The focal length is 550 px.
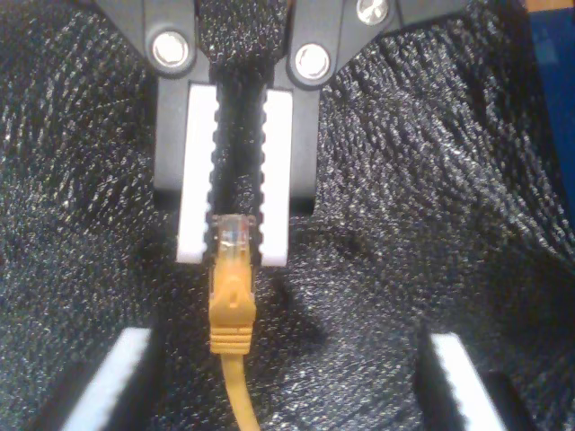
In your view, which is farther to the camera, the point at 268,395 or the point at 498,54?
the point at 498,54

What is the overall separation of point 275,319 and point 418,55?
0.259 m

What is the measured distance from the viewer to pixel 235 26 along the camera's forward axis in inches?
18.70

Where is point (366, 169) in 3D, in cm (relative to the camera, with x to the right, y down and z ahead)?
(6.1, -3.7, 46.2)

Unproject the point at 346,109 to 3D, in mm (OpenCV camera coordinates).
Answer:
(45, -89, 470)

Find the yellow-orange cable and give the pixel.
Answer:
(231, 314)

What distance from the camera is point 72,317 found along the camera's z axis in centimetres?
42.3

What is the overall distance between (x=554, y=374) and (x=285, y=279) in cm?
22.7

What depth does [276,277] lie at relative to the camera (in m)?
0.440

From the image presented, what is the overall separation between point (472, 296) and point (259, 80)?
0.253m

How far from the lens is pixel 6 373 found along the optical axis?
16.20 inches

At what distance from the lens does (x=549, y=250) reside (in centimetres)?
46.3

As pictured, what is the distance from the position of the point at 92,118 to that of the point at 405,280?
0.289m

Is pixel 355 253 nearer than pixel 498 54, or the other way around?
pixel 355 253

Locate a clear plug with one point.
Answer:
(234, 235)

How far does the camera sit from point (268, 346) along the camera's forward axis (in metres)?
0.428

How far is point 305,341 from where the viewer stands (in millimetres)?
431

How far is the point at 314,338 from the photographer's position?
0.432 meters
